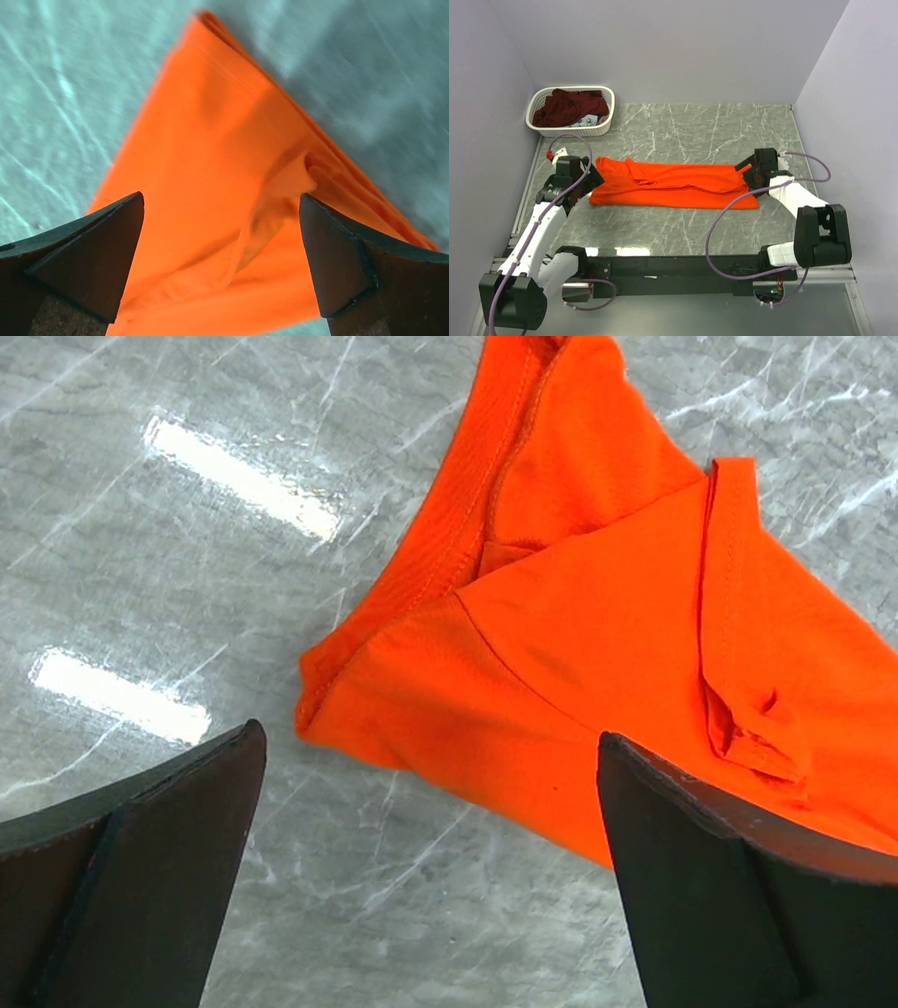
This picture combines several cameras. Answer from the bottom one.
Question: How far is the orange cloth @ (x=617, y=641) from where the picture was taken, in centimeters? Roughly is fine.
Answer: Depth: 26 cm.

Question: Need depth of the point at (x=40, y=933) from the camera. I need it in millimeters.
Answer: Its depth is about 71 mm.

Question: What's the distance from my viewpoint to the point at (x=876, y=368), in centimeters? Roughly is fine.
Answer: The point at (x=876, y=368) sits about 30 cm away.

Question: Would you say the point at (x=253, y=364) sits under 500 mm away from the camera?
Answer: Yes.

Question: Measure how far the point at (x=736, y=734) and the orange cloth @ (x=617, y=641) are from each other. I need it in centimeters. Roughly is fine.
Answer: 8 cm or so.

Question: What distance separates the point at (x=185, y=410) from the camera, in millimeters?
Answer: The camera is 215 mm from the point at (x=185, y=410).

